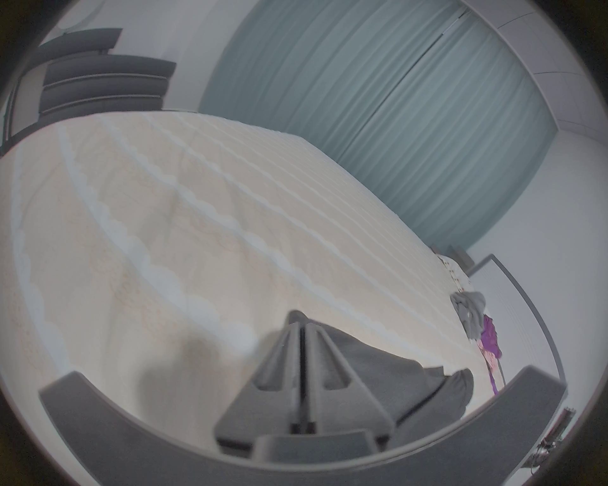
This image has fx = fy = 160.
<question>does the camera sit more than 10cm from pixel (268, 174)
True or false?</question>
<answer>True</answer>
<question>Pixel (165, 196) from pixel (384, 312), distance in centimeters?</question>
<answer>27.6</answer>
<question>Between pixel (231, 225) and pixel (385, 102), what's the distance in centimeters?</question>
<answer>154.6</answer>
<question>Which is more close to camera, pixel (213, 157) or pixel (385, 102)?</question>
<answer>pixel (213, 157)</answer>
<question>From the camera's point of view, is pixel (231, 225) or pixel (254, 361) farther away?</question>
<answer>pixel (231, 225)</answer>
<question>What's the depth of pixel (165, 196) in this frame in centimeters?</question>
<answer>11.7</answer>
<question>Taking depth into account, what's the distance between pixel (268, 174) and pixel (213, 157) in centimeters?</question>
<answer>9.5</answer>
